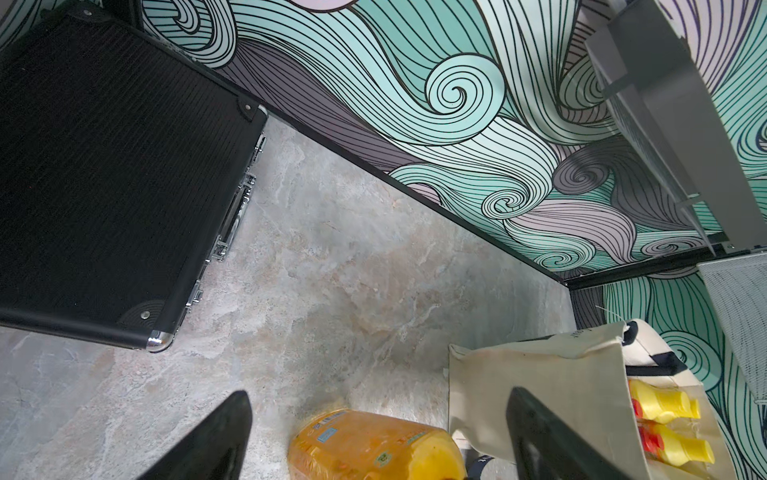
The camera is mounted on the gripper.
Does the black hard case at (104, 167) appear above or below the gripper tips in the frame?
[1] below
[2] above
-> 2
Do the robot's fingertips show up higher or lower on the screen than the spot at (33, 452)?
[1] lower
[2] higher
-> 2
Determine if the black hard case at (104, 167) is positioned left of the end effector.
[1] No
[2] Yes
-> 2
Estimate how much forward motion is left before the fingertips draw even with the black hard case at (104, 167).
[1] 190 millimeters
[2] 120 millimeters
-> 1
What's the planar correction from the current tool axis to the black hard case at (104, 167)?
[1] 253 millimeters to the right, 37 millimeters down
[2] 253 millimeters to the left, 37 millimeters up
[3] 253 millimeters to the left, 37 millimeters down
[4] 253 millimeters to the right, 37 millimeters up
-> 2
